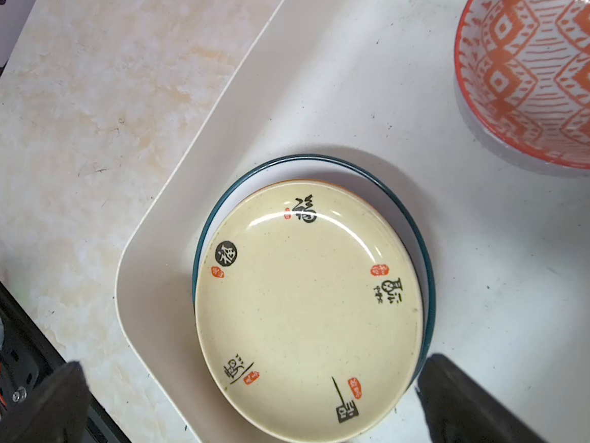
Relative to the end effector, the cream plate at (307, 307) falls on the right.
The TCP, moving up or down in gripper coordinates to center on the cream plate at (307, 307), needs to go 9.2cm down.
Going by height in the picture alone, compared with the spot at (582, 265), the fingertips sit lower.
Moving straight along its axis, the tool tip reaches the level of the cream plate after 11.3cm.
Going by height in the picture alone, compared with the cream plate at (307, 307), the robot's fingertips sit lower.
